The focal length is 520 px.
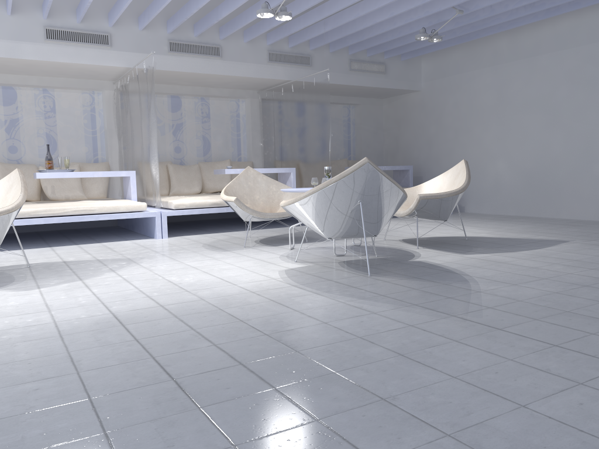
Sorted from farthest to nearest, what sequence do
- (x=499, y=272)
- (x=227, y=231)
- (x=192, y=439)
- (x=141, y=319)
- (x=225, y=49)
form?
(x=225, y=49) > (x=227, y=231) > (x=499, y=272) > (x=141, y=319) > (x=192, y=439)

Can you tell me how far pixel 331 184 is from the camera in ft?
10.9

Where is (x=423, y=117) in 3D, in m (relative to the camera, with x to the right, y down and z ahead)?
(2.09, -1.79, 8.72)

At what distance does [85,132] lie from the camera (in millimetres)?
7203

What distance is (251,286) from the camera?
10.2 ft

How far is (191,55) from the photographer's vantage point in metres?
6.66

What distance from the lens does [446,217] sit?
15.1ft

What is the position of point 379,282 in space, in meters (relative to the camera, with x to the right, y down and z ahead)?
(0.48, 0.35, 3.12)

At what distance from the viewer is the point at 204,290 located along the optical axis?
303 cm

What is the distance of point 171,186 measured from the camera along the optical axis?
7.44 metres

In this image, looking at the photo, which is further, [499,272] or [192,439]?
[499,272]

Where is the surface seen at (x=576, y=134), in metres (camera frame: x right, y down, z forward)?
(3.46, -1.13, 6.48)

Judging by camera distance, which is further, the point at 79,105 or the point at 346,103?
the point at 346,103

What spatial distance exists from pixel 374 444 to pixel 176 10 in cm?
641

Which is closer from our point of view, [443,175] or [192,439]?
[192,439]

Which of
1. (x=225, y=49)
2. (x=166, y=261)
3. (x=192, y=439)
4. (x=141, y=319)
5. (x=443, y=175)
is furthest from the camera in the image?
(x=225, y=49)

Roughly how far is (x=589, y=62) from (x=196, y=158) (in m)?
5.48

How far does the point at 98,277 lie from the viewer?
349 cm

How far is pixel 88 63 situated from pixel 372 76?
4211 mm

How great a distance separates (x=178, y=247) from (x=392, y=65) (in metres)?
5.15

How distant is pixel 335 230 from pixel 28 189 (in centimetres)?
479

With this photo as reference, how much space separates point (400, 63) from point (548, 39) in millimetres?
2349

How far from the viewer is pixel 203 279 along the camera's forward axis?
336 cm
